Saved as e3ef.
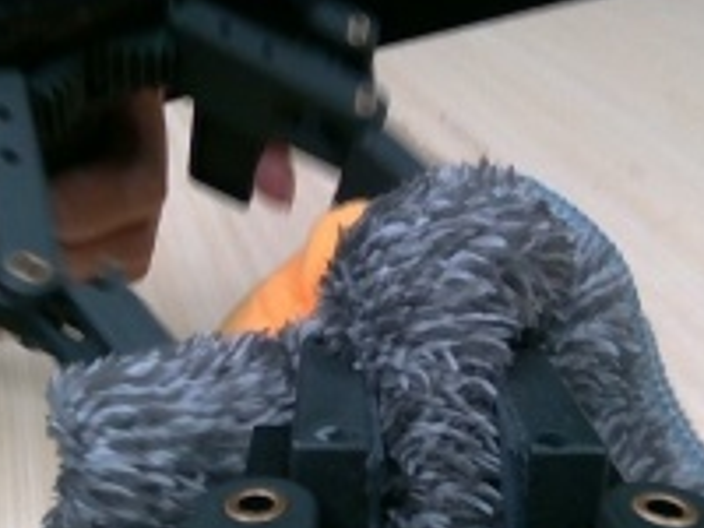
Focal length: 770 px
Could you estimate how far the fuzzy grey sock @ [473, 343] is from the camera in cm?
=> 8.4 centimetres.
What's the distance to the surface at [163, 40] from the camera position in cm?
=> 17.1 centimetres.
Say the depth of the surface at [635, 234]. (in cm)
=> 35.7 centimetres.
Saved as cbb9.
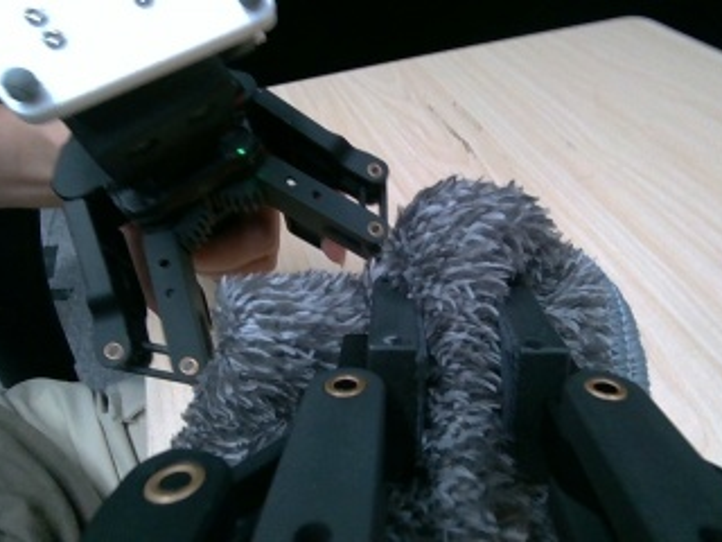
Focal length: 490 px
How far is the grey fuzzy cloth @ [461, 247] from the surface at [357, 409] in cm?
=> 3.7 centimetres.
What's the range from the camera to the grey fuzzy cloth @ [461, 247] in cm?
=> 8.7 centimetres.
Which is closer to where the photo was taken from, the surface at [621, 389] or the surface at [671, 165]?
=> The surface at [621, 389].
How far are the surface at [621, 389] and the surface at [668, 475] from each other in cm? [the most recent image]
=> 1.8 centimetres.
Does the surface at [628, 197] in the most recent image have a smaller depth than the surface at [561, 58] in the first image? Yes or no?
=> Yes.
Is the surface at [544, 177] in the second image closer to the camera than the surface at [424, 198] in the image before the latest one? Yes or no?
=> No.
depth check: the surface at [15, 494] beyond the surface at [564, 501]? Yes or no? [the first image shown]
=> Yes.
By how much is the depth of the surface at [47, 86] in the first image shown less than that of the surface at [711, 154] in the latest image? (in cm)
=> 21.5 centimetres.
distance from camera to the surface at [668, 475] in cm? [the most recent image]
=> 5.0 centimetres.
